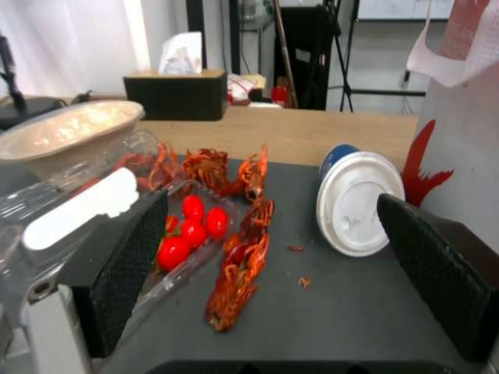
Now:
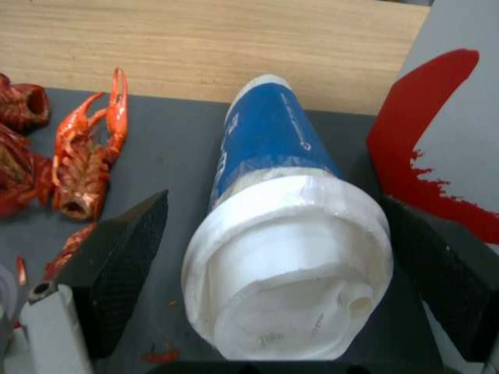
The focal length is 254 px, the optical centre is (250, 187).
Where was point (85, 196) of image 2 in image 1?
[257, 189]
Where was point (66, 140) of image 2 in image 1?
[246, 169]
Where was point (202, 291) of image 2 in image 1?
[323, 195]
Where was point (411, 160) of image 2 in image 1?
[418, 173]
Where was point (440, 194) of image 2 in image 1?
[427, 179]
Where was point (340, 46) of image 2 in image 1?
[384, 142]
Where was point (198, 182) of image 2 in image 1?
[303, 196]
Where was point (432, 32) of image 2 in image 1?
[421, 118]
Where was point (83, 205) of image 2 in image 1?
[256, 193]
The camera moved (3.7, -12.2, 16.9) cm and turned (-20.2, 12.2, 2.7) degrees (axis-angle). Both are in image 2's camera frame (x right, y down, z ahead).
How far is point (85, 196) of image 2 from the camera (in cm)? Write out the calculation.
Same point in image 1: (257, 189)
Lens distortion: small
Corrected for the turn = (257, 189) rotated by (20.2, -12.2, -2.7) degrees = (198, 96)
Parallax in x = 198 - 85 = 113 px
Pixels from centre = 198 - 250 = -52 px
Depth = (focal length * move right - pixels from centre * move ahead) / parallax = (254 * 3.7 - (-52) * 16.9) / 113 = (939.8 - (-878.8)) / 113 = 1818.6 / 113 = 16.1 cm
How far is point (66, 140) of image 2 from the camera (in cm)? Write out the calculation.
Same point in image 1: (246, 169)
Lens distortion: small, but non-square pixels can throw off triangulation
Depth ~ 17.1 cm
